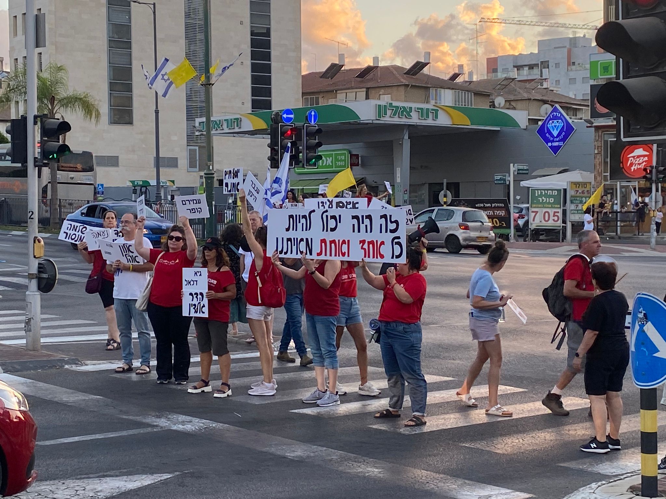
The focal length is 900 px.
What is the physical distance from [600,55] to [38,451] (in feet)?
140

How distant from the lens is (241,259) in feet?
42.6

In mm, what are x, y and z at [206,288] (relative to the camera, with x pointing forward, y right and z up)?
(9914, -1392, -430)

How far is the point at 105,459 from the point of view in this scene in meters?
7.09

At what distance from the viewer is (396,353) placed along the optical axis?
8781 millimetres

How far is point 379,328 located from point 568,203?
30218 mm

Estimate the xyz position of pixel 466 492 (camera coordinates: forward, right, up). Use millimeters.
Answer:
(6375, 939, -1711)

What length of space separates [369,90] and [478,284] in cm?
6967

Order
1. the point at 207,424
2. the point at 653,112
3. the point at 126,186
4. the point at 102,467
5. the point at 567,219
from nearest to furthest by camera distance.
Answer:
1. the point at 653,112
2. the point at 102,467
3. the point at 207,424
4. the point at 567,219
5. the point at 126,186

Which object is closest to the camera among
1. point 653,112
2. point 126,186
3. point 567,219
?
point 653,112

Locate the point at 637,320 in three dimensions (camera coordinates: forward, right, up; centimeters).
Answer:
(579, 195, -45)

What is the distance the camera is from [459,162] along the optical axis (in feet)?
166

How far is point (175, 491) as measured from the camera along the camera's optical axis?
6293mm

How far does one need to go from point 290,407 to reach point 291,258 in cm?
267

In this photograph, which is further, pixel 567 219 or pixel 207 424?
pixel 567 219

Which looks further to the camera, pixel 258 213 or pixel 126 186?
pixel 126 186

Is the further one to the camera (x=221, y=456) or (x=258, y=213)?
(x=258, y=213)

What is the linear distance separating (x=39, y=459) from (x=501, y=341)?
8.67 m

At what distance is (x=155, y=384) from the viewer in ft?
34.4

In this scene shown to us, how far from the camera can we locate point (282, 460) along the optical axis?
716 cm

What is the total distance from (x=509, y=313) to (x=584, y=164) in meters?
30.7

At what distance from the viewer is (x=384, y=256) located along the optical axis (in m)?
8.70

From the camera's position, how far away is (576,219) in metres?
38.6
